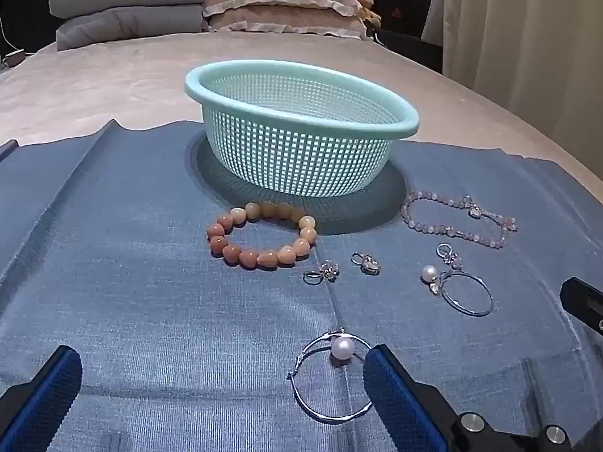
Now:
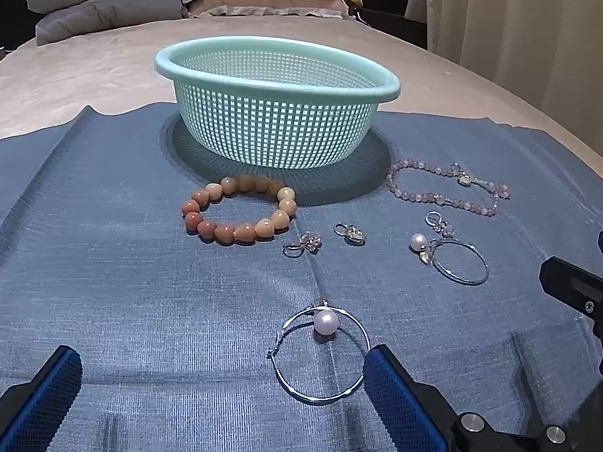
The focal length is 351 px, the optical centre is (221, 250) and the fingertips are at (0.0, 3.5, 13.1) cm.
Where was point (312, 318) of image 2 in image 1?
[329, 343]
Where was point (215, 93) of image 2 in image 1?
[245, 121]
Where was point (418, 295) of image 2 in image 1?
[426, 325]
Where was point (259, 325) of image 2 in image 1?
[280, 348]
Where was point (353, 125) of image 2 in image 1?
[373, 157]
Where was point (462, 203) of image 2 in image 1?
[472, 235]
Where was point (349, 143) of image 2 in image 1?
[368, 174]
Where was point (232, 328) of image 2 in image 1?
[255, 349]
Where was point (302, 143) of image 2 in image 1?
[324, 174]
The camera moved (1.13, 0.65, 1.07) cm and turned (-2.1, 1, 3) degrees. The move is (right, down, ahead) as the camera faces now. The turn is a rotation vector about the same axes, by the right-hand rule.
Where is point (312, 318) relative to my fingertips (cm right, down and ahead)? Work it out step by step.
Same point in image 1: (329, 343)
Lens distortion: too large to triangulate
Estimated depth ≈ 17.0 cm
Right of the camera ≈ 4.6 cm
Down from the camera ≈ 3.4 cm
Offset = (right, down, depth) − fingertips = (4.6, 3.4, 17.0) − (0.0, 3.5, 13.1) = (4.6, -0.1, 3.9) cm
Is that point where the fingertips would close? no
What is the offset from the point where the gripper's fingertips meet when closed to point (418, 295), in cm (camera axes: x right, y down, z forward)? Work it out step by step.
Same point in image 1: (426, 325)
Lens distortion: too large to triangulate
Estimated depth ≈ 17.7 cm
Right of the camera ≈ 11.3 cm
Down from the camera ≈ 2.6 cm
Offset = (right, down, depth) − fingertips = (11.3, 2.6, 17.7) − (0.0, 3.5, 13.1) = (11.3, -0.9, 4.6) cm
Is that point where the fingertips would close? no
